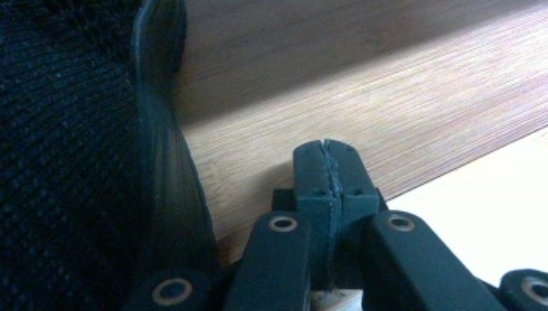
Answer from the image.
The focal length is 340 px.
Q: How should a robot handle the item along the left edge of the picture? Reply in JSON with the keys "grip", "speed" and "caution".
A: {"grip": "pinch a raised edge gently", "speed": "slow", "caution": "avoid snagging or tearing the material"}
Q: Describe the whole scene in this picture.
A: A dark gripper with its fingers together points at a light brown, wood-grained surface. A dark mesh item fills the left side, and a pale area shows at the lower right. A shadow falls across the upper part of the wooden surface.
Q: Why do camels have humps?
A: Camels' humps store fat that they can use for energy when food is scarce.
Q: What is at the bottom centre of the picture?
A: The gripper's dark fingers
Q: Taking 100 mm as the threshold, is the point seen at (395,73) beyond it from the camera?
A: yes
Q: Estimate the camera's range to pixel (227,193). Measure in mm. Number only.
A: 116
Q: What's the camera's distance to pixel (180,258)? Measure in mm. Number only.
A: 83
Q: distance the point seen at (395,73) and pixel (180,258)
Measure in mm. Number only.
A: 112
